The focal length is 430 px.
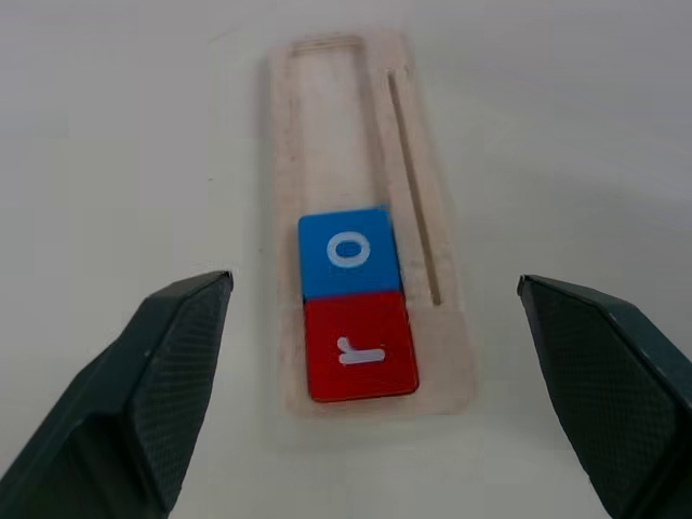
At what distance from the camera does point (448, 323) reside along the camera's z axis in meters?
0.15

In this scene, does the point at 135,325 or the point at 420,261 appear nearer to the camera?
the point at 135,325

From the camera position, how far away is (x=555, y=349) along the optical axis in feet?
0.29

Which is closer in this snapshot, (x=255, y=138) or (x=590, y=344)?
(x=590, y=344)

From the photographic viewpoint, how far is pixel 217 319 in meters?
0.09

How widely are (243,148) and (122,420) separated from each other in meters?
0.16

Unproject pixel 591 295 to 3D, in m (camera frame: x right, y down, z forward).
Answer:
(0.047, 0.007, 0.080)

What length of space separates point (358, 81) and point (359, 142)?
39 millimetres

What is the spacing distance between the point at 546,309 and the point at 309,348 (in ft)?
0.24

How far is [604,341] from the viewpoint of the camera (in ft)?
0.23

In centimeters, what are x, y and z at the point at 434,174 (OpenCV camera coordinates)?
(3.8, -3.7, 17.9)

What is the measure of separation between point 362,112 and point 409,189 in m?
0.05

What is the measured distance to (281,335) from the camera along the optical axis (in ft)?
0.50

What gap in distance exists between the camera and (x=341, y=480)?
0.13m

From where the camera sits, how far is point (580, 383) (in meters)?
0.08

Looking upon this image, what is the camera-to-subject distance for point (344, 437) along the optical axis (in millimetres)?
133

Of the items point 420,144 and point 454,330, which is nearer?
point 454,330

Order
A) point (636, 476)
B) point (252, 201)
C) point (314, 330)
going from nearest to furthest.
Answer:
point (636, 476)
point (314, 330)
point (252, 201)

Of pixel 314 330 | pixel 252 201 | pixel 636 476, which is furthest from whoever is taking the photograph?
pixel 252 201

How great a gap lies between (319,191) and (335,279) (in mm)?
51

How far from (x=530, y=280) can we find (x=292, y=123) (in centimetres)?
14.2

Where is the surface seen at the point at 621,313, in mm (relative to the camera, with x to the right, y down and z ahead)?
(48, 9, 72)

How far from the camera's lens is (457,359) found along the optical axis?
14.1cm
